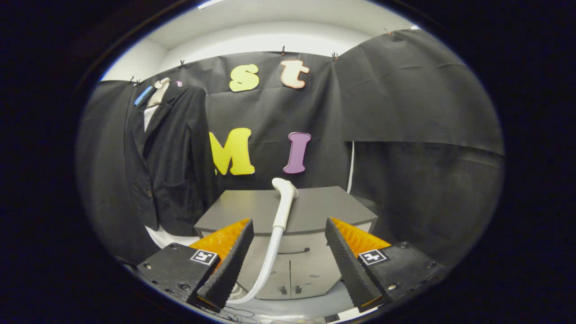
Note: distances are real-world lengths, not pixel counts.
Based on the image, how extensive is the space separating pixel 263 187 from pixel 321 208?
0.549 meters

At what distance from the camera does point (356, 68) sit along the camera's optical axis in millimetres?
598

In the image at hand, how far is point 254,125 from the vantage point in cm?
82.1

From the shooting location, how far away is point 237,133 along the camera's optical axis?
31.20 inches

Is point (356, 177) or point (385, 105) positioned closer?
point (385, 105)

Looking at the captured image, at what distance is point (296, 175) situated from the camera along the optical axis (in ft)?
3.158

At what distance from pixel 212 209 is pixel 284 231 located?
27.4 centimetres

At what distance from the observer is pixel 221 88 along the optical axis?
73.2cm

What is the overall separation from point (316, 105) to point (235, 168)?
681 millimetres

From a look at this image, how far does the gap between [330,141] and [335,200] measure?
531mm

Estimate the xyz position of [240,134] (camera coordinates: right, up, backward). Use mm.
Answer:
(-302, 202, -799)

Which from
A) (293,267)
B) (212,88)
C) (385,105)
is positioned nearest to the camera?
(293,267)

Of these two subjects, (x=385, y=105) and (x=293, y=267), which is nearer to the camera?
(x=293, y=267)

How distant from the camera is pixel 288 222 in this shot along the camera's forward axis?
0.365m

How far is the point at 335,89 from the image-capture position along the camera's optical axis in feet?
2.693

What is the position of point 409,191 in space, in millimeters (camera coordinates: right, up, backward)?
(545, -145, -495)

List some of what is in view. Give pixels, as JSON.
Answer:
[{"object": "pale flexible hose", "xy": [266, 266]}]

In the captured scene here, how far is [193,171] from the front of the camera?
0.388 metres
